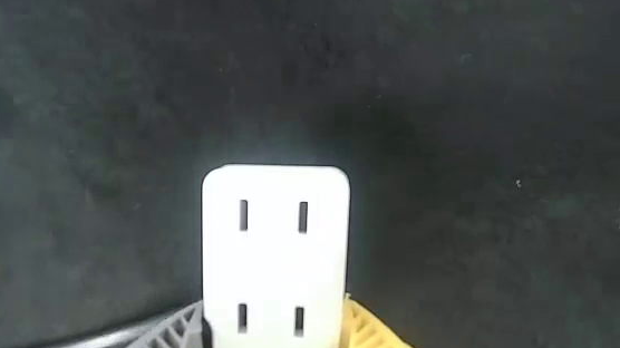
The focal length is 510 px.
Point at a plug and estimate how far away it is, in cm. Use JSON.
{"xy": [274, 229], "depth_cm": 10.7}
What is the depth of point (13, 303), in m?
0.176
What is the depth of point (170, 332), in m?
0.112
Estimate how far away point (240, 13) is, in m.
0.147
